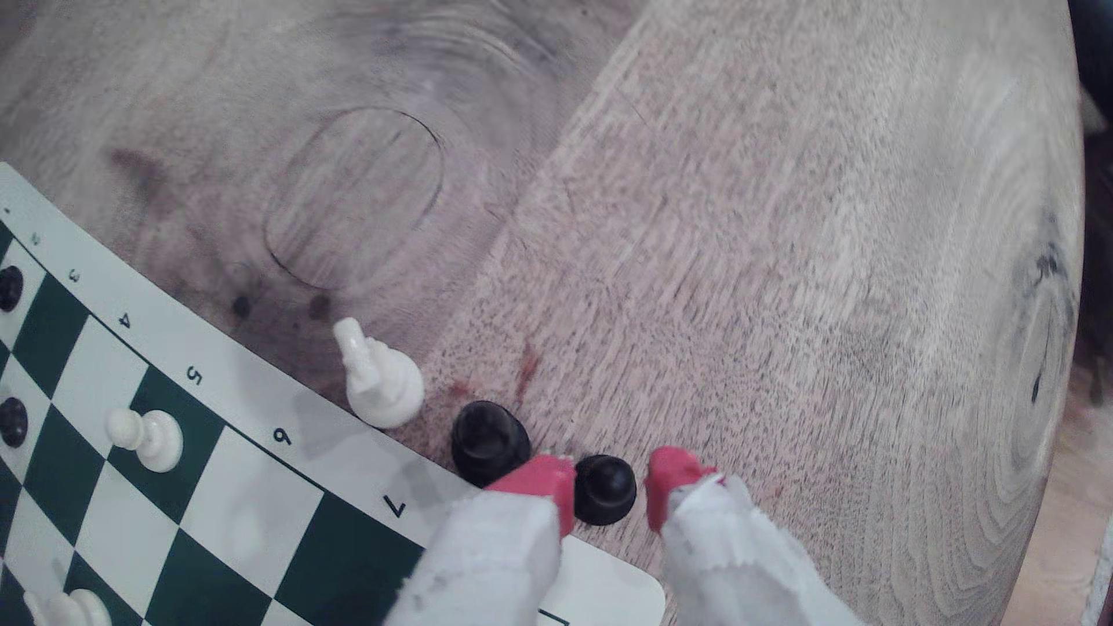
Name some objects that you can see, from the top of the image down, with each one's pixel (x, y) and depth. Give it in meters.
white chess piece: [385, 387]; 0.170 m
white chess piece: [155, 437]; 0.169 m
black chess piece: [488, 443]; 0.157 m
green white chessboard: [280, 506]; 0.176 m

